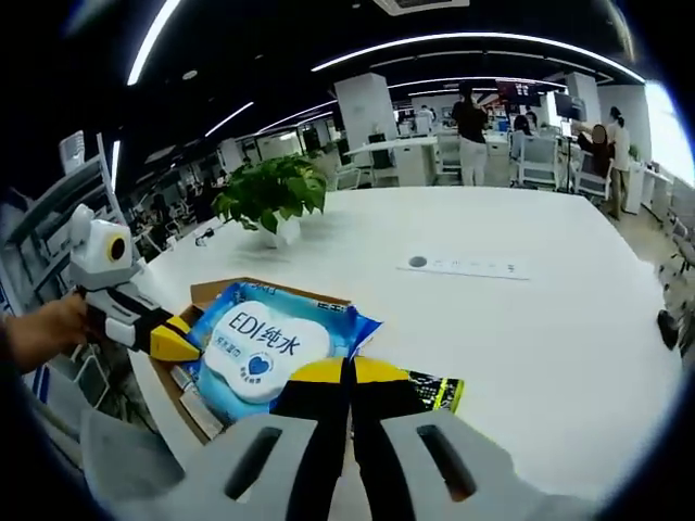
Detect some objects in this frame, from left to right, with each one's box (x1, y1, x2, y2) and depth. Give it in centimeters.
- cardboard box: [151, 277, 351, 443]; 41.8 cm
- office chair: [165, 220, 182, 240]; 432.8 cm
- blue wet wipes pack: [184, 282, 380, 422]; 15.0 cm
- green potted plant: [213, 155, 326, 247]; 61.6 cm
- white power strip: [396, 255, 530, 280]; 42.9 cm
- office chair: [415, 116, 432, 136]; 443.9 cm
- office chair: [437, 134, 462, 185]; 255.5 cm

